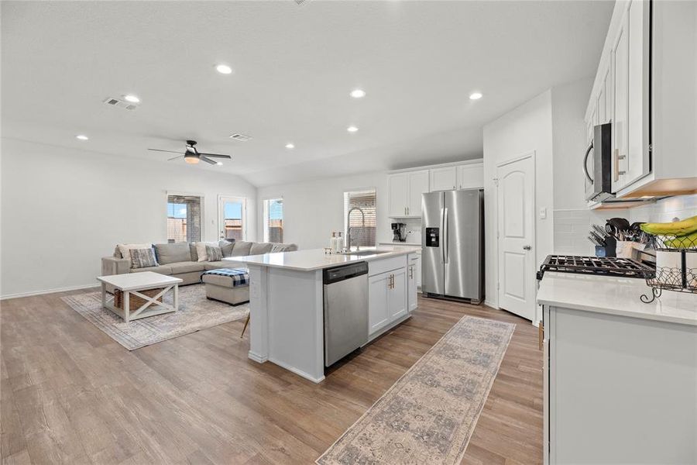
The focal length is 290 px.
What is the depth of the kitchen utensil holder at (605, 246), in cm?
251.8
